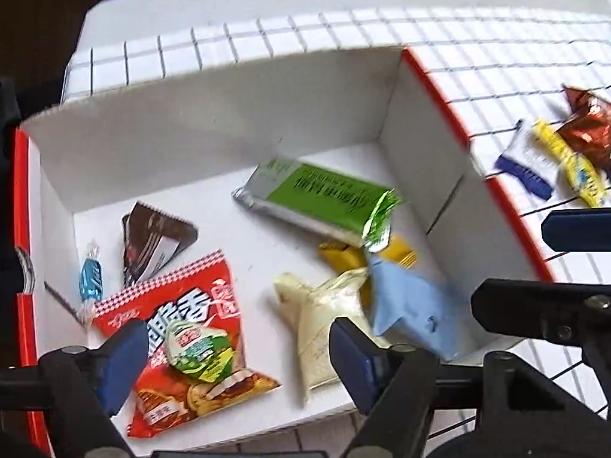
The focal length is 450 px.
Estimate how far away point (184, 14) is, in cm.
49.2
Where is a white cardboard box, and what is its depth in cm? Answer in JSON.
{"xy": [208, 109], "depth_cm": 30.4}
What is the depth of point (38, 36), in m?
1.632
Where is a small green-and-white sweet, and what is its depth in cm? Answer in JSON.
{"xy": [199, 348], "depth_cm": 24.8}
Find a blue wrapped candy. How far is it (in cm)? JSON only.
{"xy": [91, 280], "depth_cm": 31.0}
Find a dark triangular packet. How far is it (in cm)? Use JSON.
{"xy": [154, 241], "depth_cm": 30.1}
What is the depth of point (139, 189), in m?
0.349
